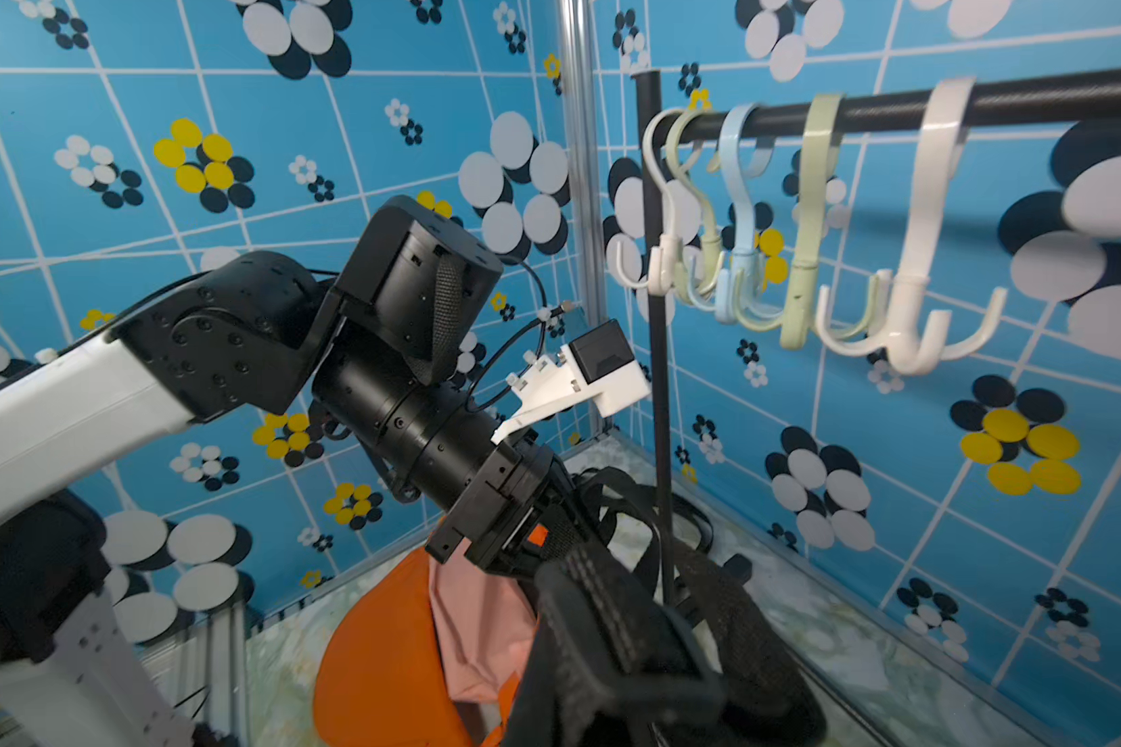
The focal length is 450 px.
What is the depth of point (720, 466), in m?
0.768
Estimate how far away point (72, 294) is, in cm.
51.0
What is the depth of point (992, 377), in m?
0.437
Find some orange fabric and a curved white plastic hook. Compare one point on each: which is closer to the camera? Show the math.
Orange fabric: pixel (389, 722), depth ~ 51.4 cm
Curved white plastic hook: pixel (935, 176), depth ~ 20.7 cm
Depths: 20.7 < 51.4
Closer to the camera: curved white plastic hook
